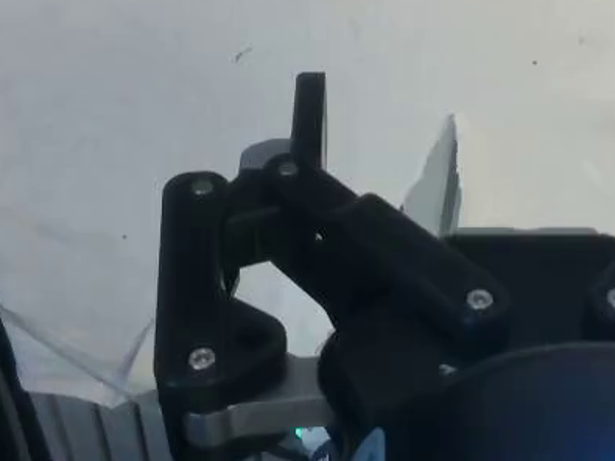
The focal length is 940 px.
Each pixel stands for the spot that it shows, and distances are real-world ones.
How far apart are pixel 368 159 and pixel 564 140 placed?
0.14 metres

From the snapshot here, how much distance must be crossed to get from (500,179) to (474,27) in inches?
5.43

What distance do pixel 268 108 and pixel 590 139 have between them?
0.764ft

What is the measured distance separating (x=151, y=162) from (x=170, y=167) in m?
0.01

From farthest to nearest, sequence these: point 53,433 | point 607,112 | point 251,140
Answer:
point 53,433, point 251,140, point 607,112

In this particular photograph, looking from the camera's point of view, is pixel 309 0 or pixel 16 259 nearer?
pixel 309 0

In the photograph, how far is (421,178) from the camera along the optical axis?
2.335 ft

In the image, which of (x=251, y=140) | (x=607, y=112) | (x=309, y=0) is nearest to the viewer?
(x=309, y=0)

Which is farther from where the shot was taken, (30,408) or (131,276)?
(30,408)

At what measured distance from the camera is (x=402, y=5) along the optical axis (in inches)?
23.86

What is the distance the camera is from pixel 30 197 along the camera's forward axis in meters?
0.76

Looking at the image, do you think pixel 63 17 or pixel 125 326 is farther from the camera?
pixel 125 326

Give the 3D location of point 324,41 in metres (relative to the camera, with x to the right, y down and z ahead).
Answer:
(0.011, -0.126, 0.631)

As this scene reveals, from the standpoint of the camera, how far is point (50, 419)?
99.6 cm

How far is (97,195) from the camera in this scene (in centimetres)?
75.3

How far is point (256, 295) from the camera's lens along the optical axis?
32.36 inches

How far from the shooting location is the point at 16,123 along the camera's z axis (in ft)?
2.31

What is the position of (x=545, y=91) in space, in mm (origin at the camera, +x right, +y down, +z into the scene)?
(165, -96, 645)

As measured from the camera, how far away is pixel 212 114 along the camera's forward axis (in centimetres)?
68.4

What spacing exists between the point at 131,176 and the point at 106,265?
111mm

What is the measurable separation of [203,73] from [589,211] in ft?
1.02

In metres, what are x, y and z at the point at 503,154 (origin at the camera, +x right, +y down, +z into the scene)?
(0.144, -0.056, 0.689)

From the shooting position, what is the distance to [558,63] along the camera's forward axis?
62.8 cm
